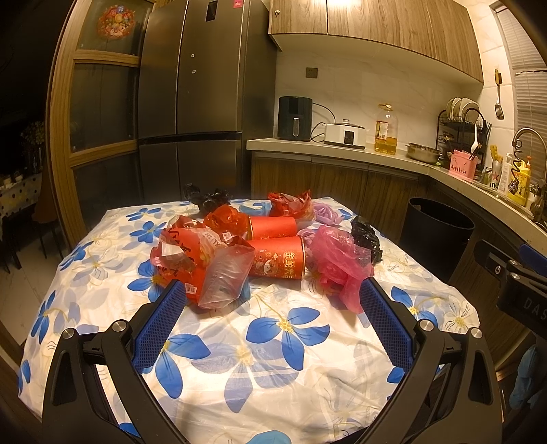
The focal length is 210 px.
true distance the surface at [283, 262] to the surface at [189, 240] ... 129 millimeters
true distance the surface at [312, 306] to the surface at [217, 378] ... 159 millimeters
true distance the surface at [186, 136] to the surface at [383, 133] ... 1178 millimeters
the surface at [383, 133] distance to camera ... 1136 millimeters
